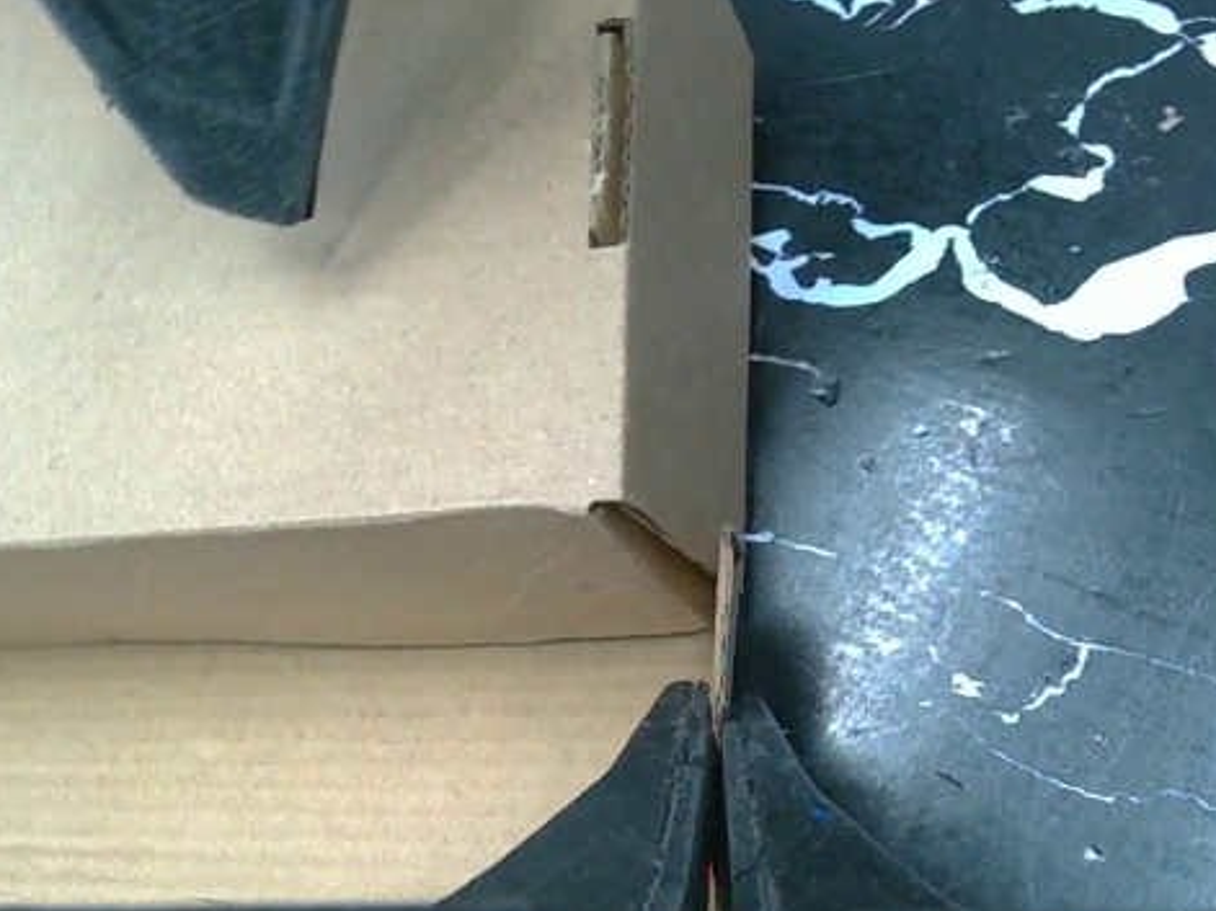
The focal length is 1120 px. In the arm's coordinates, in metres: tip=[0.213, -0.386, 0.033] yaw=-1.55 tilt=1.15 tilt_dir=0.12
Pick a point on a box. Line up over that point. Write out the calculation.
Box: at (324, 458)
Where the gripper would land: (740, 730)
Offset right in the picture ≈ -0.038 m
Offset up in the picture ≈ 0.026 m
Picture right, in the arm's axes = (cos(yaw), sin(yaw)) = (cos(-1.55), sin(-1.55)) = (0.021, -1.000)
Picture up, in the arm's axes = (-sin(yaw), cos(yaw)) = (1.000, 0.021)
Move = offset right * picture right + offset up * picture up = -0.038 * (0.021, -1.000) + 0.026 * (1.000, 0.021) = (0.025, 0.039) m
Target = tip + move = (0.213, -0.386) + (0.025, 0.039) = (0.238, -0.347) m
Distance to move = sqrt(0.025^2 + 0.039^2) = 0.046 m
Already lined up (within 0.02 m)? 0.046 >= 0.02, so no
